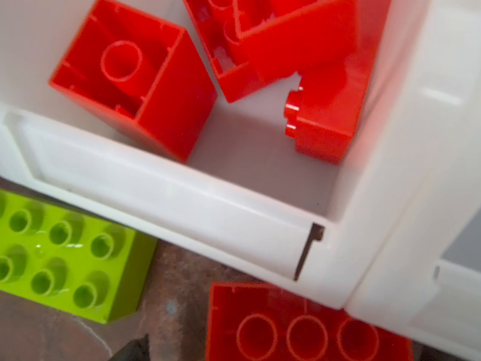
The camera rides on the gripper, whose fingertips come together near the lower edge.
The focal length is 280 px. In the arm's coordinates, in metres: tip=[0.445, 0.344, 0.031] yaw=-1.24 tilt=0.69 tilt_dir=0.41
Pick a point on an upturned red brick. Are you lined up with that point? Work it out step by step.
Upturned red brick: at (308, 344)
Where the gripper would land if lowered vertically: (276, 354)
Error right in the image: about 0.011 m
Error up in the image: about 0.004 m
Image right, in the arm's axes = (cos(yaw), sin(yaw)) = (cos(-1.24), sin(-1.24)) = (0.325, -0.946)
Image up, in the arm's axes = (-sin(yaw), cos(yaw)) = (0.946, 0.325)
Move = error right * image right + error up * image up = 0.011 * (0.325, -0.946) + 0.004 * (0.946, 0.325) = (0.007, -0.009) m
Target = tip + move = (0.445, 0.344) + (0.007, -0.009) = (0.452, 0.335) m
Length of the move = sqrt(0.007^2 + (-0.009)^2) = 0.011 m
Lined up (within 0.02 m)? 0.011 < 0.02, so yes
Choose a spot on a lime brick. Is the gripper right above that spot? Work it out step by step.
Lime brick: at (50, 253)
Where the gripper would land if lowered vertically: (276, 354)
Error right in the image: about -0.081 m
Error up in the image: about 0.031 m
Image right, in the arm's axes = (cos(yaw), sin(yaw)) = (cos(-1.24), sin(-1.24)) = (0.325, -0.946)
Image up, in the arm's axes = (-sin(yaw), cos(yaw)) = (0.946, 0.325)
Move = error right * image right + error up * image up = -0.081 * (0.325, -0.946) + 0.031 * (0.946, 0.325) = (0.003, 0.087) m
Target = tip + move = (0.445, 0.344) + (0.003, 0.087) = (0.448, 0.431) m
Length of the move = sqrt(0.003^2 + 0.087^2) = 0.087 m
Lined up (within 0.02 m)? 0.087 >= 0.02, so no
